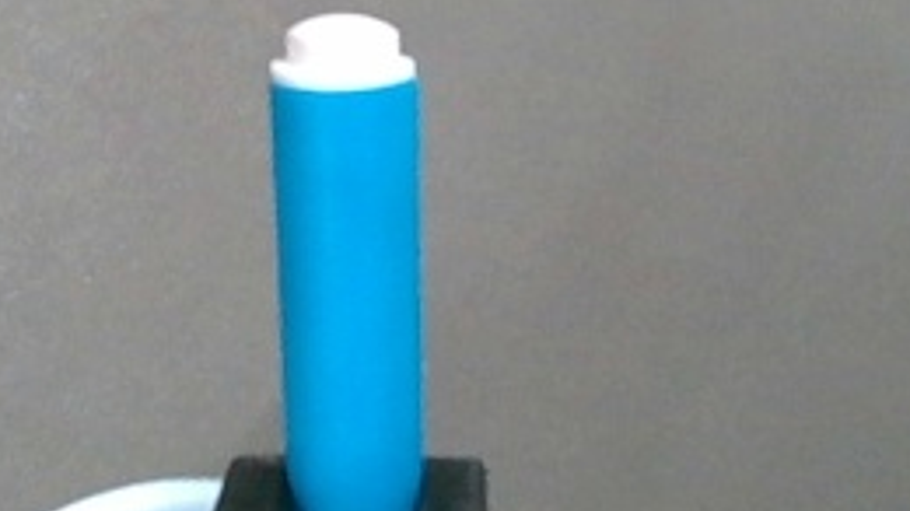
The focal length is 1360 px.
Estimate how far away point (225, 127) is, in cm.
31.0
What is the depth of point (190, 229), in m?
0.30
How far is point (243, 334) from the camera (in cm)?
29.3
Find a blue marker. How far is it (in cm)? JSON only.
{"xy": [348, 323], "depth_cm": 13.9}
